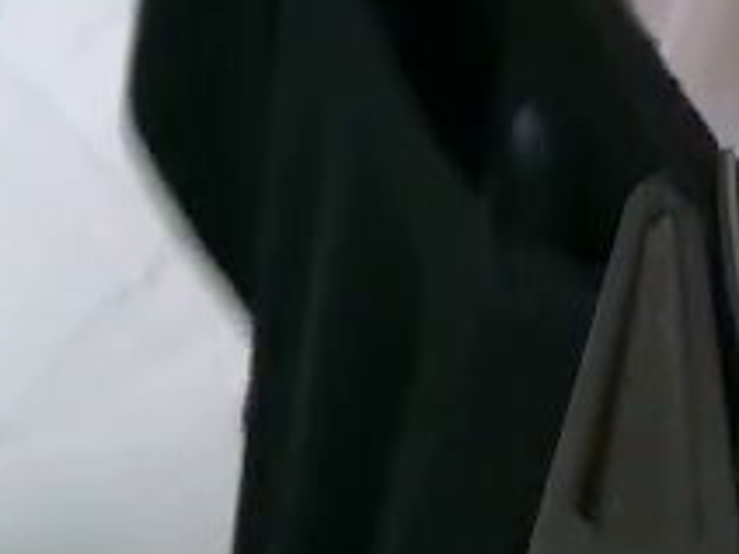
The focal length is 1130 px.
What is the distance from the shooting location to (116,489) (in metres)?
1.216

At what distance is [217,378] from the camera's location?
4.234 feet

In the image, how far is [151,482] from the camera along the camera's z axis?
122.0 centimetres

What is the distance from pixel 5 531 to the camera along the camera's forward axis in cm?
119.3

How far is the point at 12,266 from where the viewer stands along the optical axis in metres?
1.406

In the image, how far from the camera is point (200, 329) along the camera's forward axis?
4.374ft
